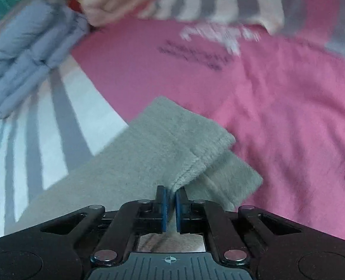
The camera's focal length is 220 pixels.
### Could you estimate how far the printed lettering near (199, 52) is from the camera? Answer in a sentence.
The printed lettering near (199, 52) lies at roughly 32.7 cm from the camera.

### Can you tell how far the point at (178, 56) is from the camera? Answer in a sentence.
From the viewpoint of this photo, the point at (178, 56) is 34.5 cm away.

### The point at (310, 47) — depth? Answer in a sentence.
The camera sees the point at (310, 47) at a depth of 23.1 cm.

